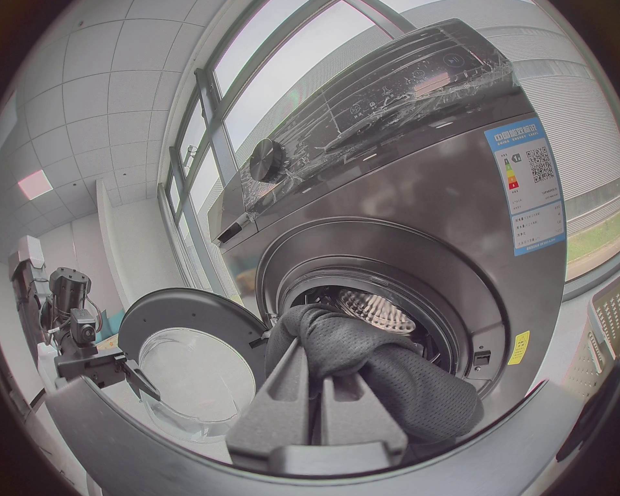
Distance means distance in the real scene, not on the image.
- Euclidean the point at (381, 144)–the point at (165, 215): 416.2 centimetres
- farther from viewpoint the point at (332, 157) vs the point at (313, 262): the point at (313, 262)
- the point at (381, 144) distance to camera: 12.9 centimetres
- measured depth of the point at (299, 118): 17.2 centimetres
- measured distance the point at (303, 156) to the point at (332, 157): 3.7 centimetres
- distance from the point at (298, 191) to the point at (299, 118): 9.3 centimetres
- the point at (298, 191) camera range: 20.0 centimetres
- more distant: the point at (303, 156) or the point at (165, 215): the point at (165, 215)
